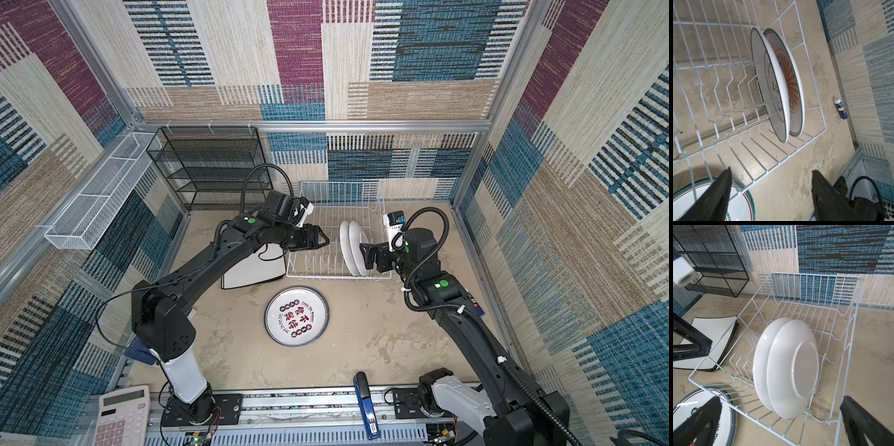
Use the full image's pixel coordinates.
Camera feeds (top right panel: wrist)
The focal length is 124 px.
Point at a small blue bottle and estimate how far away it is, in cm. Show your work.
Pixel: (840, 108)
Edges: (835, 97), (846, 119)
Apparent size = √((846 - 835)² + (119 - 97)²) = 25 px
Physical size ≈ 10.6 cm
Depth = focal length × physical size / apparent size = 124 × 10.6 / 25 = 52.6 cm
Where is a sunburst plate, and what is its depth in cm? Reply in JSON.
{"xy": [790, 80], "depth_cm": 17.3}
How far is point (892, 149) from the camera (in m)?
0.530
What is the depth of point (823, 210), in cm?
8.1
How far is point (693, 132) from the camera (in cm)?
24.9
